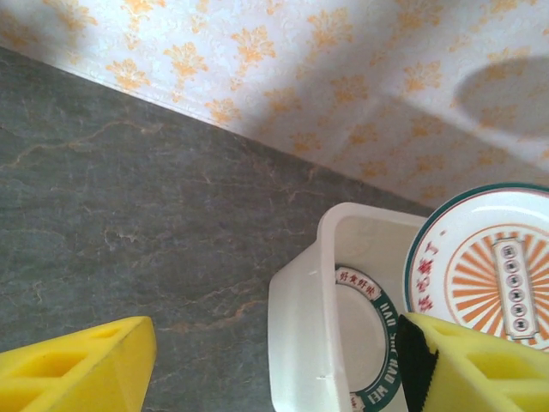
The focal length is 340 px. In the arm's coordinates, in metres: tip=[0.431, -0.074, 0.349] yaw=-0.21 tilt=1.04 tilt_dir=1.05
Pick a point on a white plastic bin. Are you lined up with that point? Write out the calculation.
White plastic bin: pixel (363, 238)
Going straight down, the gripper lands at: (133, 376)
Gap right in the picture ≈ 0.201 m
Gap up in the picture ≈ 0.138 m
Picture right, in the arm's axes = (cos(yaw), sin(yaw)) = (cos(-0.21), sin(-0.21)) = (0.978, -0.208)
Picture up, in the arm's axes = (-sin(yaw), cos(yaw)) = (0.208, 0.978)
Move = gap right × picture right + gap up × picture up = 0.201 × (0.978, -0.208) + 0.138 × (0.208, 0.978) = (0.225, 0.093) m
New position = tip + move = (0.431, -0.074) + (0.225, 0.093) = (0.656, 0.019) m
Distance to move = √(0.225² + 0.093²) = 0.243 m
Lined up (within 0.02 m)? 0.243 ≥ 0.02, so no
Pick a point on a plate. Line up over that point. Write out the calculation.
Plate: pixel (477, 268)
Going straight down, the gripper lands at: (133, 376)
Gap right in the picture ≈ 0.234 m
Gap up in the picture ≈ 0.077 m
Picture right, in the arm's axes = (cos(yaw), sin(yaw)) = (cos(-0.21), sin(-0.21)) = (0.978, -0.208)
Picture up, in the arm's axes = (-sin(yaw), cos(yaw)) = (0.208, 0.978)
Move = gap right × picture right + gap up × picture up = 0.234 × (0.978, -0.208) + 0.077 × (0.208, 0.978) = (0.245, 0.027) m
New position = tip + move = (0.431, -0.074) + (0.245, 0.027) = (0.676, -0.047) m
Distance to move = √(0.245² + 0.027²) = 0.246 m
Already lined up (within 0.02 m)? 0.246 ≥ 0.02, so no
